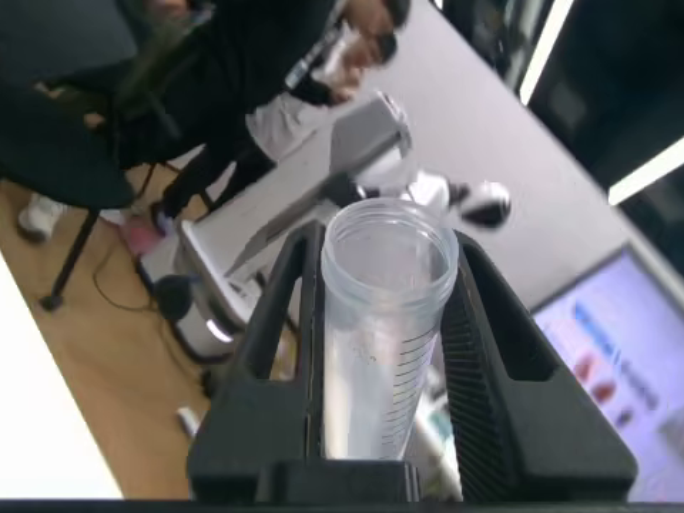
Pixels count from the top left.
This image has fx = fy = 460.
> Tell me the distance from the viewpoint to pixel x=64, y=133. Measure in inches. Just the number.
53
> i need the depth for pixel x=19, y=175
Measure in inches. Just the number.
41
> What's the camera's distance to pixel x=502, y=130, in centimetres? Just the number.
311
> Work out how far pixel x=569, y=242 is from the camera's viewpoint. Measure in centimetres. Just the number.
291
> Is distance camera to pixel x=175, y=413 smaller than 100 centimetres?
No
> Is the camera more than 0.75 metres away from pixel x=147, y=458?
Yes
